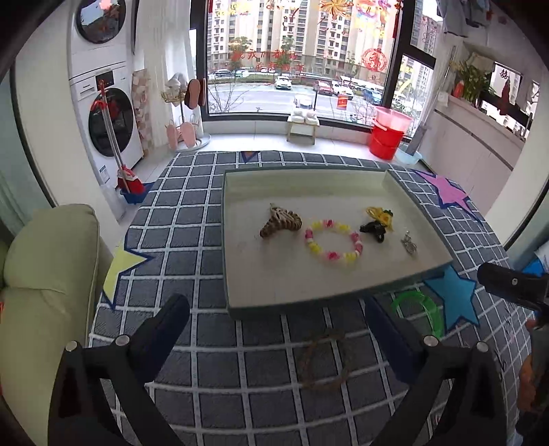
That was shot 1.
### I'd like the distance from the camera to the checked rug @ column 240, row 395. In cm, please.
13.8

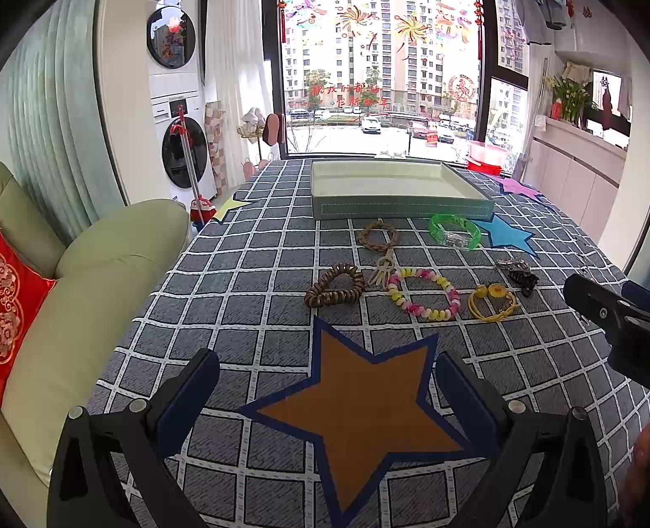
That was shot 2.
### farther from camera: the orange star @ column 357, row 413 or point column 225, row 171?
point column 225, row 171

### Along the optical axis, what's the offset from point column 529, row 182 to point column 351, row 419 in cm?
-150.5

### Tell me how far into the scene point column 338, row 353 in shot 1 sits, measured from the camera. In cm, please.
16.7

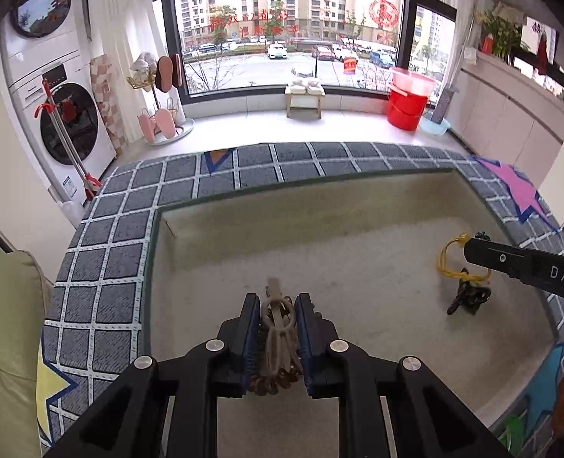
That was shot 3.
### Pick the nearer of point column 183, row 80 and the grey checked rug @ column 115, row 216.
grey checked rug @ column 115, row 216

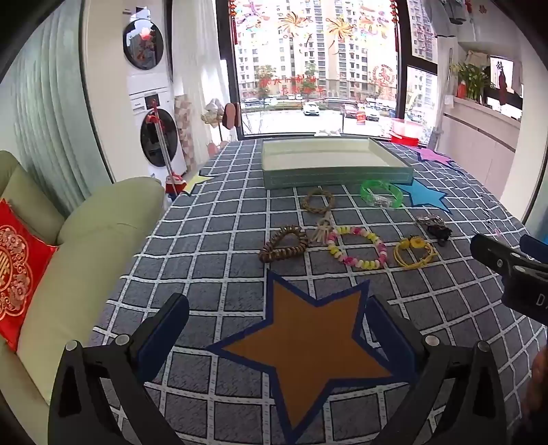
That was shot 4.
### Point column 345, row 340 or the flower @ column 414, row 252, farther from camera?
flower @ column 414, row 252

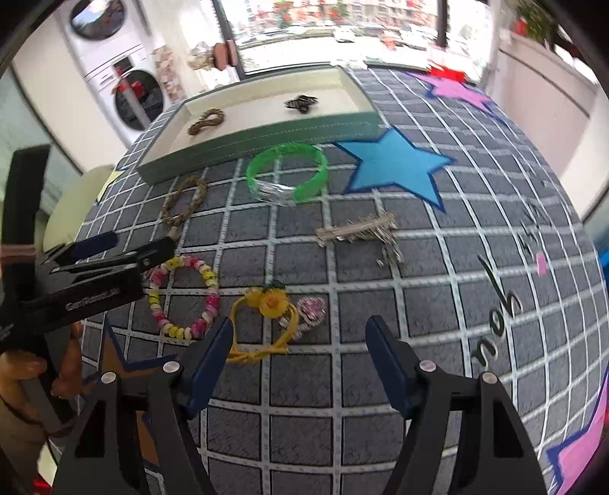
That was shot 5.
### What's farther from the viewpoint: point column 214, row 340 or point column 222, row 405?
point column 222, row 405

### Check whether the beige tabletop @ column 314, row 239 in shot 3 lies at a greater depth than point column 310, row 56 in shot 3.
nope

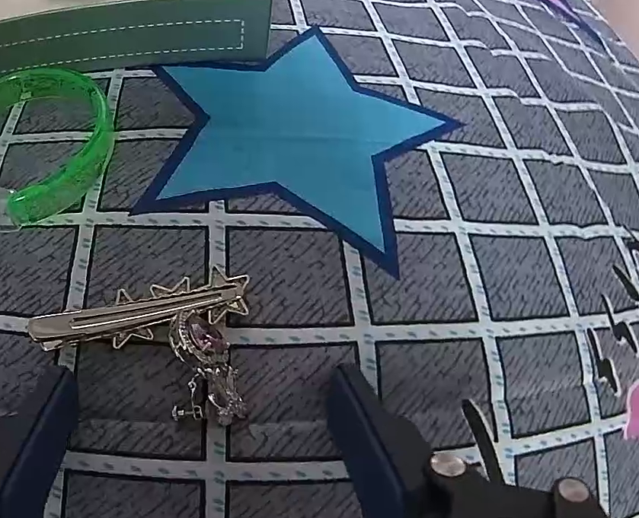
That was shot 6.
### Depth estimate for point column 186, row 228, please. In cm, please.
14.5

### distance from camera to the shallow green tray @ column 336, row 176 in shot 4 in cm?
33.7

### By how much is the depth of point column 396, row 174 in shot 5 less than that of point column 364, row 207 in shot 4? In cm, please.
10.4

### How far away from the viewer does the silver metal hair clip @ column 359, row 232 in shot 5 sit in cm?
16.1

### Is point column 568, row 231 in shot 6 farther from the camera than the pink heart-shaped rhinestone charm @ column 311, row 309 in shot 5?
yep

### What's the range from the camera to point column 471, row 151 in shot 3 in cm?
135.4

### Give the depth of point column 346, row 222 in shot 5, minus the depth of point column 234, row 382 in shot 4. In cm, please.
4.3

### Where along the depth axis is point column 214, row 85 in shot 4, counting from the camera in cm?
161.2

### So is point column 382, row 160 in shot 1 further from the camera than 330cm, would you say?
nope

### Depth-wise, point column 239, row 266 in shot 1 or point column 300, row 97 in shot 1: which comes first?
point column 239, row 266 in shot 1

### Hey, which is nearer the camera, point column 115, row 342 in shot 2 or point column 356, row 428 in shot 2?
point column 356, row 428 in shot 2

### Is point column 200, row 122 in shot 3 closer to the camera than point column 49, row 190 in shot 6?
nope

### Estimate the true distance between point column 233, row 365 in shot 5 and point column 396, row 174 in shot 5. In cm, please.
20.3

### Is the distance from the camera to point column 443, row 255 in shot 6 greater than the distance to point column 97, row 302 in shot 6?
yep

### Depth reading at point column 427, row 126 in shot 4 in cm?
168.2

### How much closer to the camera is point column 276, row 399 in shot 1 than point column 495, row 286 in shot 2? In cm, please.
8.0

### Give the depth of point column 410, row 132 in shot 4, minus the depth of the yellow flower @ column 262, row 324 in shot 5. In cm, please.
138.1

